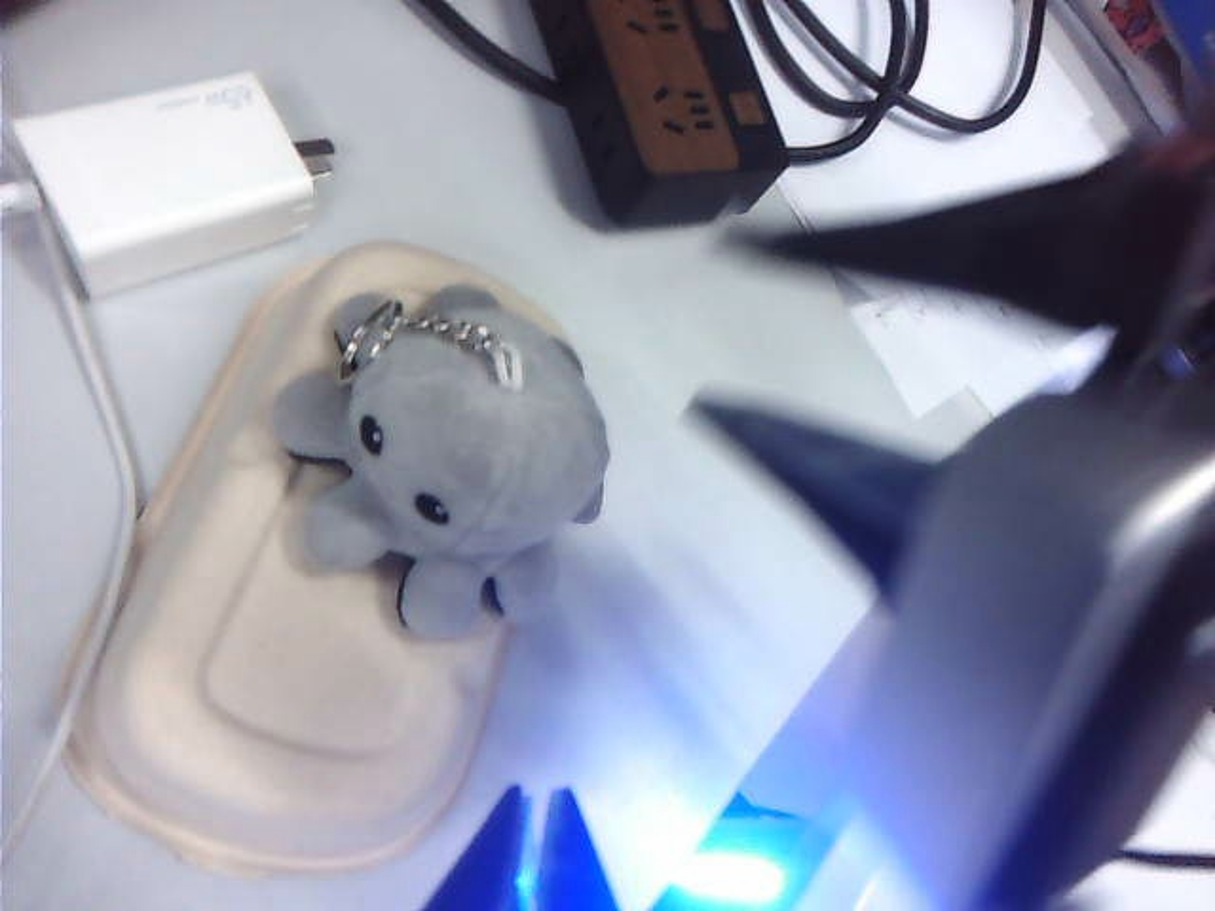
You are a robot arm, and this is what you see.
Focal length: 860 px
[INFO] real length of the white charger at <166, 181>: 2.6 in
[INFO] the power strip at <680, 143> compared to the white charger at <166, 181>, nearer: the white charger
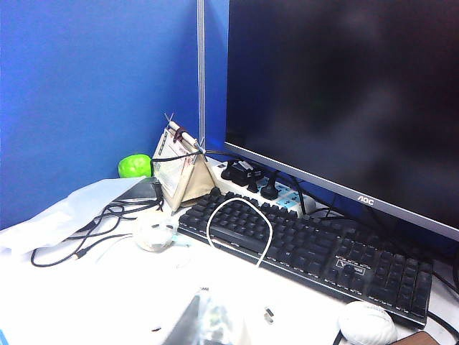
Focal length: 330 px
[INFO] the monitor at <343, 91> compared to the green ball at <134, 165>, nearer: the monitor
